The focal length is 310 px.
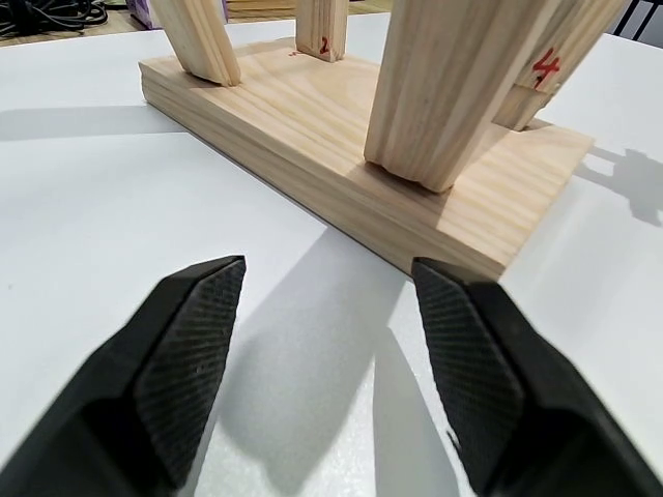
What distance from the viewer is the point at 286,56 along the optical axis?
0.25 metres

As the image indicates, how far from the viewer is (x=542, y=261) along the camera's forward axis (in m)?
0.15

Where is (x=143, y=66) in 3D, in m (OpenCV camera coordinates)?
(-0.119, -0.122, 0.202)

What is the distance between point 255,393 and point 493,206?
0.12 m

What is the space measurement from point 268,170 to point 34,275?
0.11 meters

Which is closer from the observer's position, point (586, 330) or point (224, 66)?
point (586, 330)

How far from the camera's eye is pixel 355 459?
87 millimetres

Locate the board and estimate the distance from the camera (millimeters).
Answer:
[342,176], 137 millimeters

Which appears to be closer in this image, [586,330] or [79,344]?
[79,344]

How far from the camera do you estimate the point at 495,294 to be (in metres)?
0.07

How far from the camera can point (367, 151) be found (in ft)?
0.46

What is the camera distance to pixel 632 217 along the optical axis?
0.18m

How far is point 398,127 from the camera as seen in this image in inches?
4.80

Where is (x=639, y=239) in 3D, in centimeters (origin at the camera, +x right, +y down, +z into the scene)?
(16.7, -0.9, 16.8)

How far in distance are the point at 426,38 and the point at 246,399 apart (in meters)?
0.12

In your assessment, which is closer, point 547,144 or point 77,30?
point 547,144

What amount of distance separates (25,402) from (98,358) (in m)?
0.06

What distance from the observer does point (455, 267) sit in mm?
84
